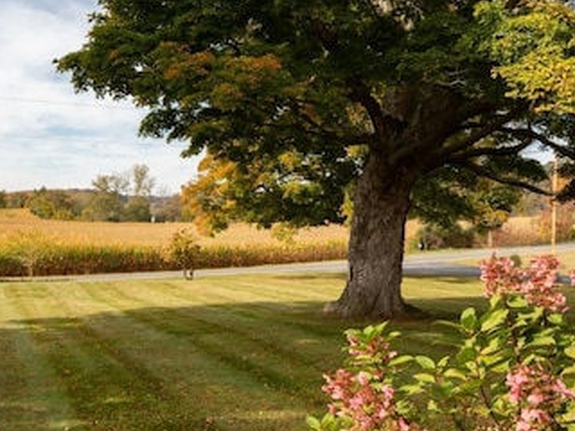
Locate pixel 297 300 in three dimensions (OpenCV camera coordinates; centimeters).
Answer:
(25, 207, 1544)

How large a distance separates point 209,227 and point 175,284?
6.86 ft

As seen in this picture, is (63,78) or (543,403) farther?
(63,78)

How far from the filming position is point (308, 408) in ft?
20.2

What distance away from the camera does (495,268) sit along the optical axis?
2.15 meters

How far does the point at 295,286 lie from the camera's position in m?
19.6

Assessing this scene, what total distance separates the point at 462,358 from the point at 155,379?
6.09m

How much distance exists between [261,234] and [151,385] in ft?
93.5

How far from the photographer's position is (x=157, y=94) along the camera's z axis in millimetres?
9821

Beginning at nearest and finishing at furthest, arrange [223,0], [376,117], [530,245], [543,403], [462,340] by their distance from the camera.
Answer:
[543,403] → [462,340] → [223,0] → [376,117] → [530,245]

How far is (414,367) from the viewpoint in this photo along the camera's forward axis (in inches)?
306

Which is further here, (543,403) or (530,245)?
(530,245)

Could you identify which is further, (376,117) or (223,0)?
(376,117)

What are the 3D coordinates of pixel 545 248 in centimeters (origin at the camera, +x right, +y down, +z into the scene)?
(1778, 233, 4398)

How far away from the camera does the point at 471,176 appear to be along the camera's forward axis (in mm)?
14873

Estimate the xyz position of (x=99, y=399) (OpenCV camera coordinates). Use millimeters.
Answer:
(-1937, 1908, 6589)

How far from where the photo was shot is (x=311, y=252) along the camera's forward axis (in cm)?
3485

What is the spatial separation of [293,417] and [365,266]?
6304 millimetres

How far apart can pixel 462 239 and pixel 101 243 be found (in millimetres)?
25294

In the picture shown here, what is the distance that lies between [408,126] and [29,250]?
16.1 metres

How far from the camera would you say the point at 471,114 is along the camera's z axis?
37.0 feet

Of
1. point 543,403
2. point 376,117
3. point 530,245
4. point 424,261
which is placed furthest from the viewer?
point 530,245

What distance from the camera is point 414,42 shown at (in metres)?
9.63
